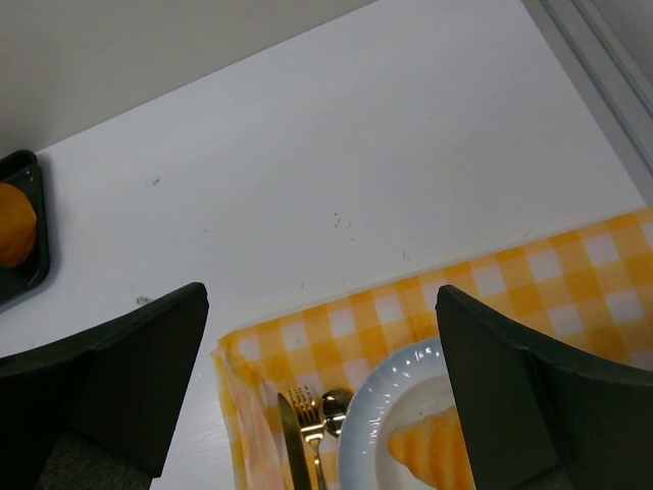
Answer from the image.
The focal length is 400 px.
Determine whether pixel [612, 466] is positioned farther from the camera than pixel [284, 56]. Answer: No.
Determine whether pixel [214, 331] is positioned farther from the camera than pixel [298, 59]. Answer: No.
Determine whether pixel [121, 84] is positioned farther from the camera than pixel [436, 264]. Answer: Yes.
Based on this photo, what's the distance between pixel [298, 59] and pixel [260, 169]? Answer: Roughly 16.9 cm.
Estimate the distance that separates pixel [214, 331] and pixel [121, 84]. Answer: Roughly 37.5 cm.
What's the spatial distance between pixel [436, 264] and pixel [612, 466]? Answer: Roughly 36.2 cm.
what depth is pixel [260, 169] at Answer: Roughly 50.6 cm.
